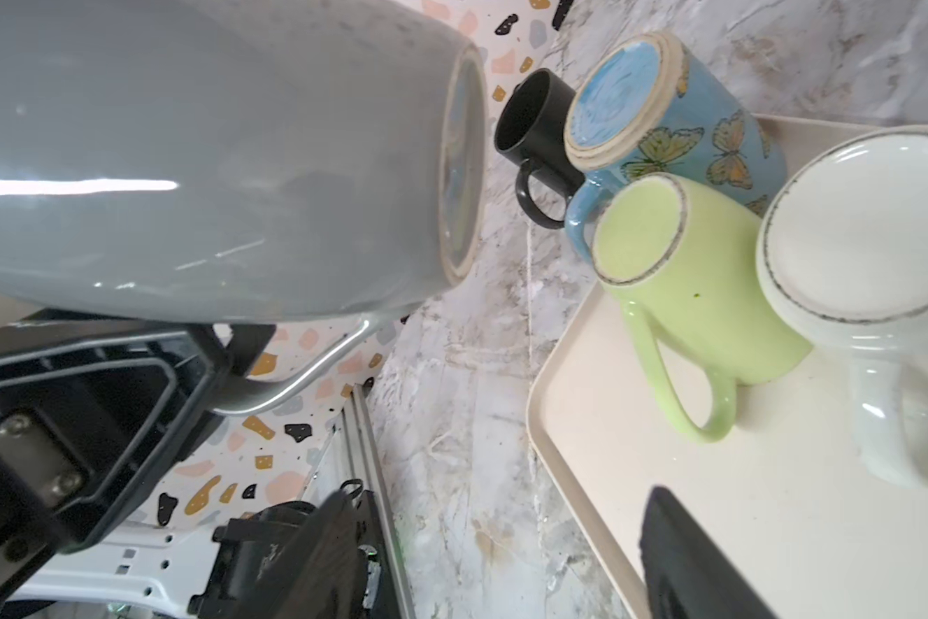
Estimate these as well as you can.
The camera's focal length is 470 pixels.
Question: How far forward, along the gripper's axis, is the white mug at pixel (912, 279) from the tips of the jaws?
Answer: I'd say 6.6 cm.

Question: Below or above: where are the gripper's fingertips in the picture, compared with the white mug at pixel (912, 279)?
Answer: The gripper's fingertips appear below the white mug at pixel (912, 279) in the picture.

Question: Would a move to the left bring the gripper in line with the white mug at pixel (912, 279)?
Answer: No

